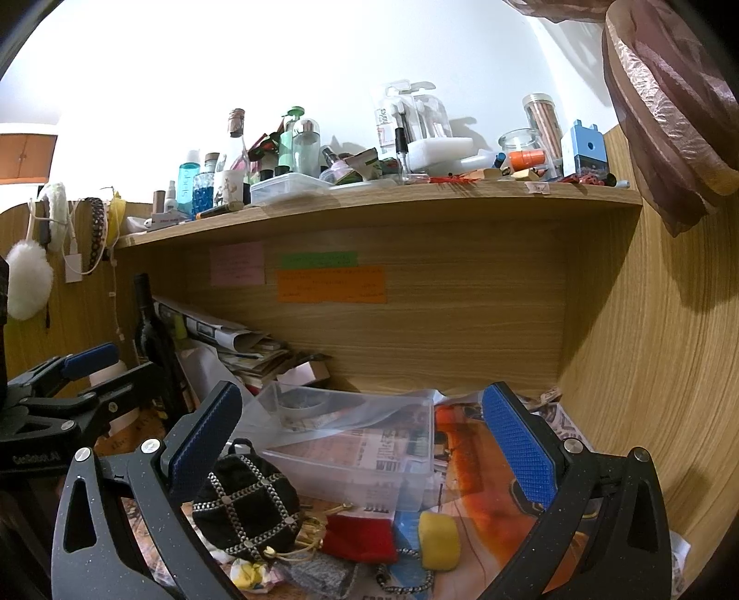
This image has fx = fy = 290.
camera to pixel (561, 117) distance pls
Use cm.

I'd estimate 31.4 cm.

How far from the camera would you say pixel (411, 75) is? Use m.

Roughly 0.403 m.

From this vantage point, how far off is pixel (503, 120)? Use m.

The depth is 0.380 m.

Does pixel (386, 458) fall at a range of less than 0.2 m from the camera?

nope

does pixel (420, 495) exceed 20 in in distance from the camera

nope

